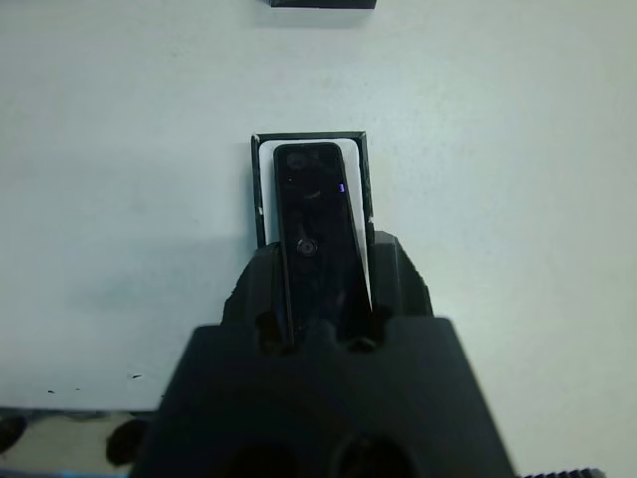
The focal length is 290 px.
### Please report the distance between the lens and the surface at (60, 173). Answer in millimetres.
133 mm

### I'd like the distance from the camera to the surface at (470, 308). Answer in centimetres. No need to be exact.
15 cm

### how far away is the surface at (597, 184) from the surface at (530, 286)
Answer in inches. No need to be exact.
3 in

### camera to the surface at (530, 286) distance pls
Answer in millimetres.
159 mm

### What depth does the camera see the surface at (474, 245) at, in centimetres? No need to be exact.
16 cm

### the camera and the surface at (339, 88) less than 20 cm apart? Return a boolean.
true

